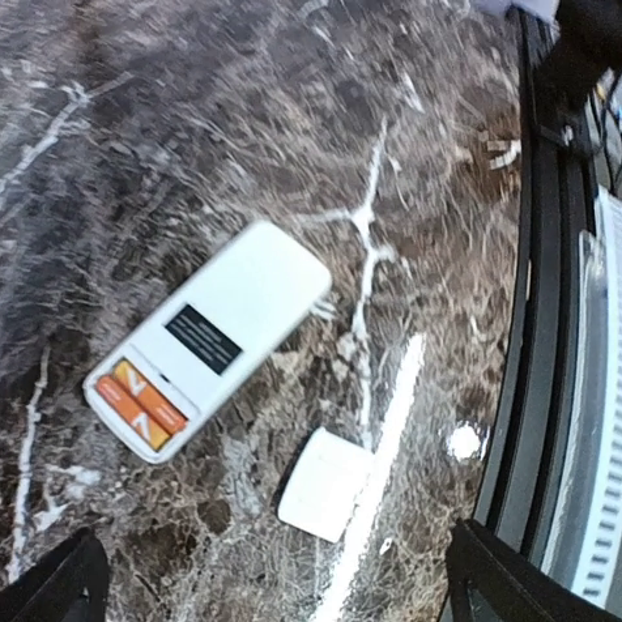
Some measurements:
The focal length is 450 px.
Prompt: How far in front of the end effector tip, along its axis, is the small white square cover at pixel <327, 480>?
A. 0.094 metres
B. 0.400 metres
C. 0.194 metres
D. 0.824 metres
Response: A

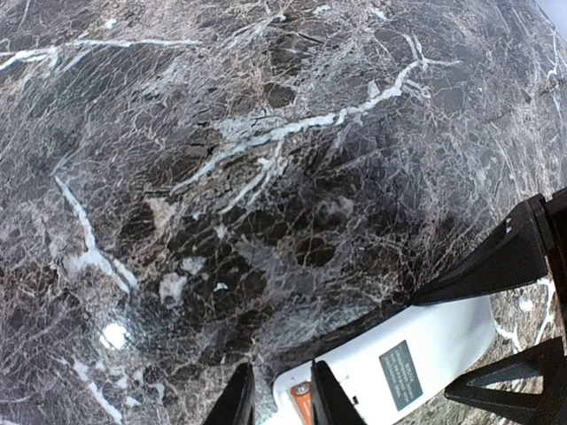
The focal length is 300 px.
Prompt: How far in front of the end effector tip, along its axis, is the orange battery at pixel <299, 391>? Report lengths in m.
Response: 0.011 metres

